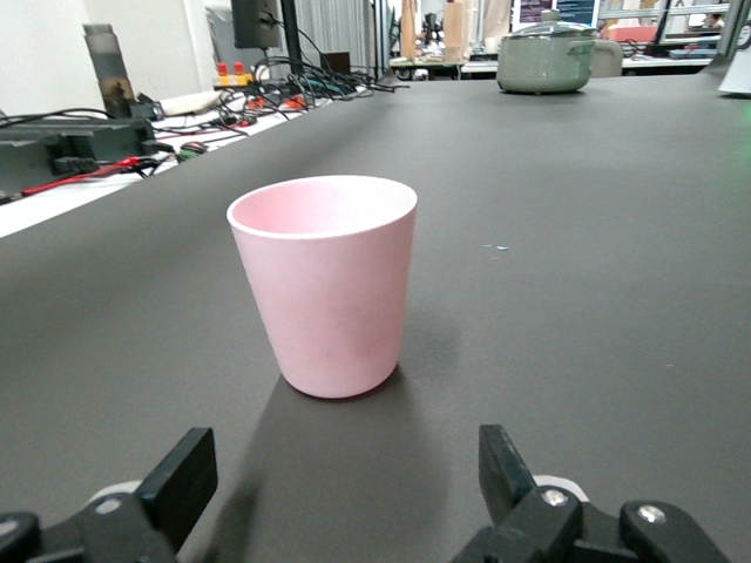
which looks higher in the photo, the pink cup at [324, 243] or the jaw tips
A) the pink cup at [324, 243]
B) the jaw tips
A

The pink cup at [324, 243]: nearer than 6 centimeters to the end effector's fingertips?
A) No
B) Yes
A

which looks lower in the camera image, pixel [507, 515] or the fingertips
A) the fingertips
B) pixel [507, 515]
B

